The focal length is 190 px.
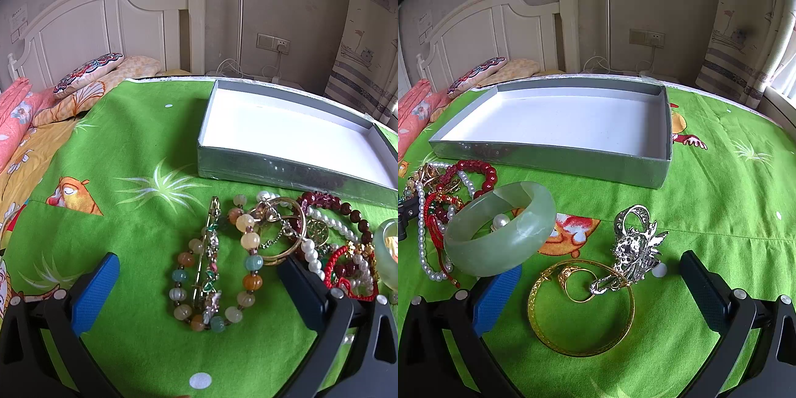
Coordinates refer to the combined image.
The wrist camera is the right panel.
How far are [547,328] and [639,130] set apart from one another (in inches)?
7.78

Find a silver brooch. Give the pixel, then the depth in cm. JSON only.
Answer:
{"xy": [635, 244], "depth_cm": 10.4}

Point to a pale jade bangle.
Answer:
[499, 235]

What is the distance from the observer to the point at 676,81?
2.443 ft

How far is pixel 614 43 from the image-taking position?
0.712 m

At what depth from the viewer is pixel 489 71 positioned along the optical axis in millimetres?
667

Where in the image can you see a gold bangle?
[581,309]

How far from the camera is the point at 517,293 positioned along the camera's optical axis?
10.1 centimetres

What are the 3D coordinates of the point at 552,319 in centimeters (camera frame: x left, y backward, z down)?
(2.6, -9.1, 7.0)

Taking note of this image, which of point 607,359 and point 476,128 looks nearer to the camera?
point 607,359

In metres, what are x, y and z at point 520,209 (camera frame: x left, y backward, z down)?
(0.058, -0.135, 0.008)

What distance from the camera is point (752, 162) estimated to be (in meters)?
0.168

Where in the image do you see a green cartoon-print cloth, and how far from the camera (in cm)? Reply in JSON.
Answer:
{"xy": [737, 214], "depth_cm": 12.6}

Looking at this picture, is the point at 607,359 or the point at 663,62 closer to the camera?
the point at 607,359

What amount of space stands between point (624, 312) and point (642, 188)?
0.093 m

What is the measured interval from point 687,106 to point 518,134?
25.0 centimetres

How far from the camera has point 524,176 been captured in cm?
16.0

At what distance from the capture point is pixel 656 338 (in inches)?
3.20

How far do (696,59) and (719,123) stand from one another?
2.683 feet

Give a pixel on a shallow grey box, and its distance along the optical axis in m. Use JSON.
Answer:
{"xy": [551, 159], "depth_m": 0.147}

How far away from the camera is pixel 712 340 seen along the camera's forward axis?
7.4 centimetres

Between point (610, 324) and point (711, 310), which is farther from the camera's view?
point (610, 324)
